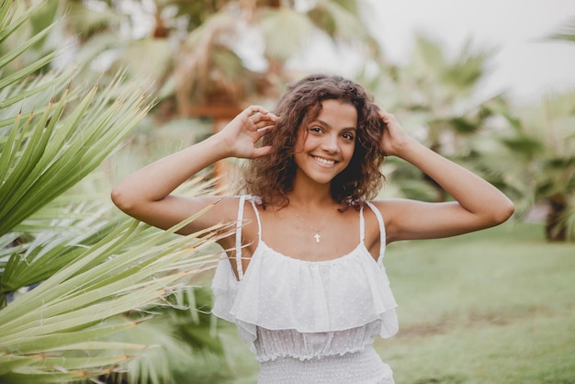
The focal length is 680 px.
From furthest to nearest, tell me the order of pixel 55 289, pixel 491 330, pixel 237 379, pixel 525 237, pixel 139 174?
pixel 525 237, pixel 491 330, pixel 237 379, pixel 139 174, pixel 55 289

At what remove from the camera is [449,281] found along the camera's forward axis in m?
7.76

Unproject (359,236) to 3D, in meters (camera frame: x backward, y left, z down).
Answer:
(-2.27, -0.24, 0.15)

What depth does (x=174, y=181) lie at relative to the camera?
209cm

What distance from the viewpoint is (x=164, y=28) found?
1208cm

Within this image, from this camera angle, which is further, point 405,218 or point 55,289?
point 405,218

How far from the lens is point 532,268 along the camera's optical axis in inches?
312

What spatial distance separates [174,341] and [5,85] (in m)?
1.83

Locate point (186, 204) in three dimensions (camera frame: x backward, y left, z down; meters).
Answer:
(-2.13, 0.31, 0.04)

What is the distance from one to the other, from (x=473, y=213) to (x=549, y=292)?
15.8ft

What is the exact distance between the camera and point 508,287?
715 centimetres

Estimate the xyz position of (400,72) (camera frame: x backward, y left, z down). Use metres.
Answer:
(-11.99, -2.00, -2.11)

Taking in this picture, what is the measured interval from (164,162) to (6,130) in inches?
27.5

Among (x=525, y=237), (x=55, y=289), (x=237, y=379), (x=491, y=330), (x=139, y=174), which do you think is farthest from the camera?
(x=525, y=237)

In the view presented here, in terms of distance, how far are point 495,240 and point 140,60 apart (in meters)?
6.21

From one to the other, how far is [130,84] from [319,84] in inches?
24.2

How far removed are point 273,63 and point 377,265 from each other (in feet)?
31.5

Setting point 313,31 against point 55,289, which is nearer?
point 55,289

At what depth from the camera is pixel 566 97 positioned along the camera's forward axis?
32.1 feet

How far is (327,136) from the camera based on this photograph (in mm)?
2225

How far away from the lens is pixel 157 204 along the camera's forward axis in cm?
207

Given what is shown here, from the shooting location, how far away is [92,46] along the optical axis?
19.5 feet

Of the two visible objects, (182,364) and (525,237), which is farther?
(525,237)
